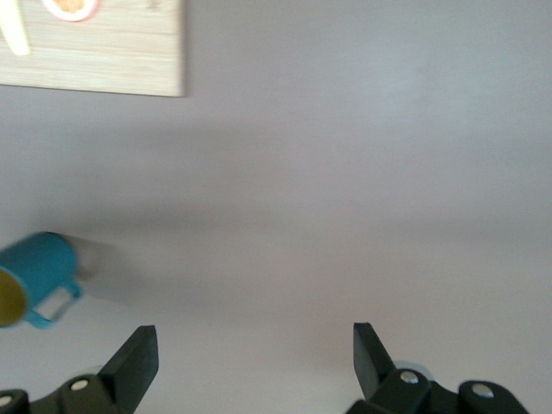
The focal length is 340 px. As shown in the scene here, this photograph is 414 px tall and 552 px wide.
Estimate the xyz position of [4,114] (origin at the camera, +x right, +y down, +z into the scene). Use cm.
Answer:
(-32.4, -11.1, 39.2)

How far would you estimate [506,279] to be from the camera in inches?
17.49

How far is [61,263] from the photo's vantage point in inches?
16.13

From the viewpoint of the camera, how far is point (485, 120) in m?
0.388

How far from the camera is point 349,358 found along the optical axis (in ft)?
1.587

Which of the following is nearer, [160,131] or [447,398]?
[447,398]

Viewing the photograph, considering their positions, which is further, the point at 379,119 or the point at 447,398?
the point at 379,119

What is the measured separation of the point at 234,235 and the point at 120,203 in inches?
5.92

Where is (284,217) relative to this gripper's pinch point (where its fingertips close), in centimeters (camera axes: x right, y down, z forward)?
(1.8, -4.8, 26.2)

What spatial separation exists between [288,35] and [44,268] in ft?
1.263

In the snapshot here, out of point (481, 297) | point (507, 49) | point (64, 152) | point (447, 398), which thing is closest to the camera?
point (447, 398)

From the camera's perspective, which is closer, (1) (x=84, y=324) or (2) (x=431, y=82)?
(2) (x=431, y=82)

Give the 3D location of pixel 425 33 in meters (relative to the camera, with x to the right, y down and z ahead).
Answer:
(0.162, -0.193, 0.363)

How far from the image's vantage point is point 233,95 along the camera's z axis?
385 millimetres

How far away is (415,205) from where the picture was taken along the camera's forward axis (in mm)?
418

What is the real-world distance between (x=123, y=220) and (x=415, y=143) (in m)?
0.377

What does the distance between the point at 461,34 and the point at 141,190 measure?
413mm

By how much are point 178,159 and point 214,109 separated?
7.5 centimetres

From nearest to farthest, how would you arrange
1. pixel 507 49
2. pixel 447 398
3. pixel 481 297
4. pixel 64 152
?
1. pixel 447 398
2. pixel 507 49
3. pixel 64 152
4. pixel 481 297

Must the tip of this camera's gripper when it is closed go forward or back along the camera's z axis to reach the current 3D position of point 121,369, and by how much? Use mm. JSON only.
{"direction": "back", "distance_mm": 49}

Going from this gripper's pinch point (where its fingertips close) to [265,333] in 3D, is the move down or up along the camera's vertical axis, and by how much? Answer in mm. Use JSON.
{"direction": "down", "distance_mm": 119}

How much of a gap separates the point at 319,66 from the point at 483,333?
0.427 meters

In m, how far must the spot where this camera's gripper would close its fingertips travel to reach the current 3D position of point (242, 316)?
0.320

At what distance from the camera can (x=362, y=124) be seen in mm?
392

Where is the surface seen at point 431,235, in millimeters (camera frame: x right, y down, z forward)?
(198, 36, 429)

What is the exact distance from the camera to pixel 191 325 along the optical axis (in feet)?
1.554

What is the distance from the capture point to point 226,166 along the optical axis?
40.9cm
